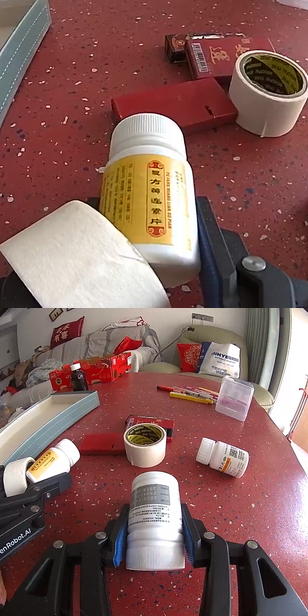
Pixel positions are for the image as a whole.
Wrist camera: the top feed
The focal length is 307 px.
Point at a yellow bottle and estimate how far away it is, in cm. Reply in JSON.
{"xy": [149, 189], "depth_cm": 9.5}
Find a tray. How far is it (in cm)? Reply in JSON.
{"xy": [24, 39], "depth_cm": 19.6}
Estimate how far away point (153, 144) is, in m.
0.110
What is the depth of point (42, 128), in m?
0.173
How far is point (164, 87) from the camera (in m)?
0.182
